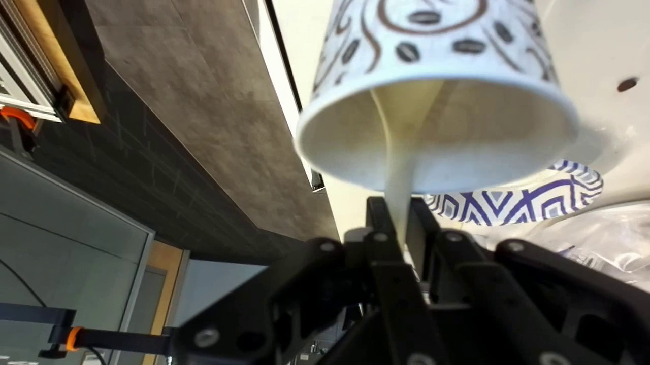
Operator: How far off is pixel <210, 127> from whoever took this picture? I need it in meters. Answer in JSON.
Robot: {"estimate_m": 2.18}
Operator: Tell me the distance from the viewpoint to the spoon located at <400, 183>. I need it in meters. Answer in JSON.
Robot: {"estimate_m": 0.17}
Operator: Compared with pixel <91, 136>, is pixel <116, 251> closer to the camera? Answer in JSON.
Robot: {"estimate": false}
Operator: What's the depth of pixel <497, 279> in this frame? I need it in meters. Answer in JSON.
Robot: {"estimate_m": 0.10}
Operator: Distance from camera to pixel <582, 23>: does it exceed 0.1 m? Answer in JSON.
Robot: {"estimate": true}
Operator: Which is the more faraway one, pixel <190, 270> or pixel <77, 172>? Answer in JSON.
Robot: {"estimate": "pixel <190, 270>"}
